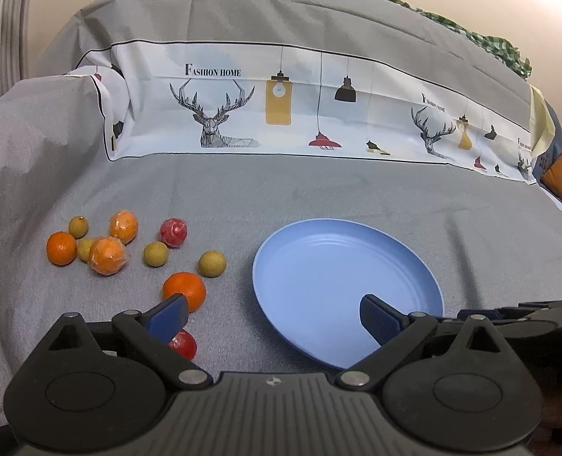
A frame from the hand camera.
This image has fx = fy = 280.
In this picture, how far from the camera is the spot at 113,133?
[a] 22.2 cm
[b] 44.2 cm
b
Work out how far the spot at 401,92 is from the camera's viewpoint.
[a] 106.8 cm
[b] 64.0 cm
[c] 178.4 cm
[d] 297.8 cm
b
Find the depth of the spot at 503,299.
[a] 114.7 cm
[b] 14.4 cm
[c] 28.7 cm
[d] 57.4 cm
c
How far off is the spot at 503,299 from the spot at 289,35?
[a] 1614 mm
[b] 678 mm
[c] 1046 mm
b
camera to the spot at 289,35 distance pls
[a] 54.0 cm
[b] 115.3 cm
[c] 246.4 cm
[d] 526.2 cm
a
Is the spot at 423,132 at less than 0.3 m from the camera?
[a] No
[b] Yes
a
